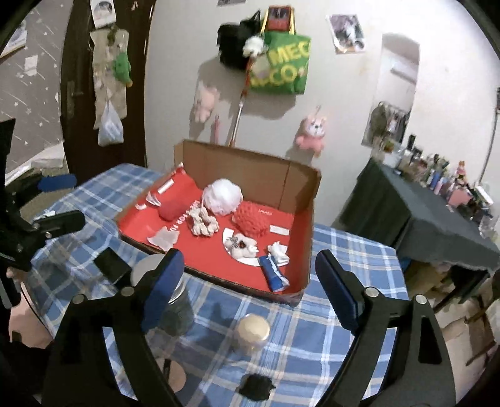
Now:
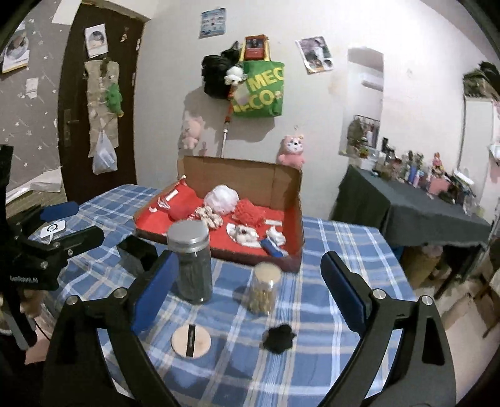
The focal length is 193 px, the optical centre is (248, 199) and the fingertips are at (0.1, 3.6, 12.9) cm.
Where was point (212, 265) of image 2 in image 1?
[198, 290]
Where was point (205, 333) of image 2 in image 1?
[180, 370]
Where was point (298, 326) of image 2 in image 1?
[280, 375]
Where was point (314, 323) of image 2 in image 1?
[299, 375]
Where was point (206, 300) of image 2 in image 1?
[185, 332]
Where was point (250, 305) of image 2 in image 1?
[234, 344]
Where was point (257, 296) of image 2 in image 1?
[242, 341]
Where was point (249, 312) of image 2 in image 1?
[231, 351]
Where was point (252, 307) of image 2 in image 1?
[236, 347]
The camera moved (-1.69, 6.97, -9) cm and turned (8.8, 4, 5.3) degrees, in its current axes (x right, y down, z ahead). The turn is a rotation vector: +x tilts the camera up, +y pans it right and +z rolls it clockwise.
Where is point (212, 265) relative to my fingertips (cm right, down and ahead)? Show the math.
Match in image 1: (198, 290)
Lens distortion: too large to triangulate
Depth by eye ≈ 34.0 cm
Right of the camera ≈ -6.6 cm
Down from the camera ≈ 12.1 cm
Offset = (right, down, depth) - fingertips = (-6.6, 12.1, 34.0) - (0.1, 3.6, 12.9) = (-6.7, 8.5, 21.1) cm
Between the fingers? no
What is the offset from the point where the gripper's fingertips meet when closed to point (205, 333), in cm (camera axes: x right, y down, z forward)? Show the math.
Match in image 1: (180, 370)
Lens distortion: too large to triangulate
Depth by eye ≈ 21.1 cm
Right of the camera ≈ -5.9 cm
Down from the camera ≈ 18.0 cm
Offset = (right, down, depth) - fingertips = (-5.9, 18.0, 21.1) - (0.1, 3.6, 12.9) = (-6.0, 14.4, 8.2) cm
Between the fingers? no
